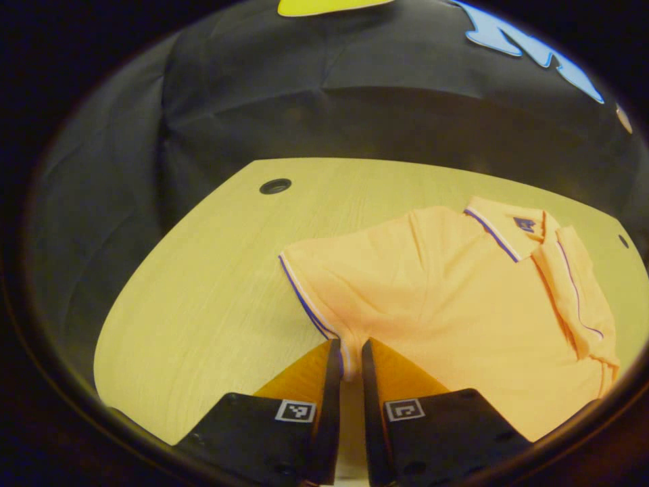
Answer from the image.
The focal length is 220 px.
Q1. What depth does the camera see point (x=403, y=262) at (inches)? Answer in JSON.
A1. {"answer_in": 7.6}

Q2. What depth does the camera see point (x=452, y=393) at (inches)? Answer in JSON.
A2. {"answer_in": 2.2}

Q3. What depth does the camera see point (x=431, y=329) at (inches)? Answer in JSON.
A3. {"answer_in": 5.7}

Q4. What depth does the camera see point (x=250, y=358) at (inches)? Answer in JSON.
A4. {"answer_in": 5.8}

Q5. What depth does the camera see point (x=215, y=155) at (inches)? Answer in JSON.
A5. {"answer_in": 19.9}

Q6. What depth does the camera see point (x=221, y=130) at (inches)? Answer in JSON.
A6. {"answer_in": 17.4}

